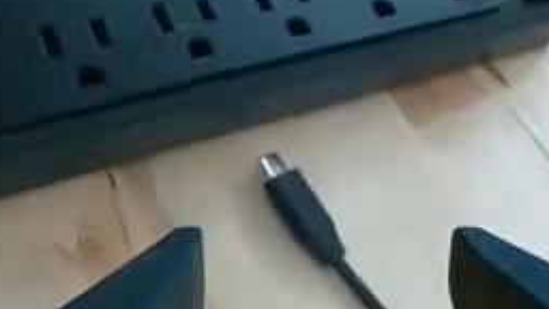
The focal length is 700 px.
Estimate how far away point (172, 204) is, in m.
0.20
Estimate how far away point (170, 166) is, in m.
0.21
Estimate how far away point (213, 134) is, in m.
0.21
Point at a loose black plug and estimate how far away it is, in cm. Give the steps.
Position in the image: (294, 198)
Edge pixels: (266, 154), (335, 263)
Apparent size = sqrt((335 - 266)^2 + (263 - 154)^2) = 129 px
Real size ≈ 3.8 cm
Distance from the camera = focal length * real size / apparent size = 700 * 3.8 / 129 = 20.6 cm
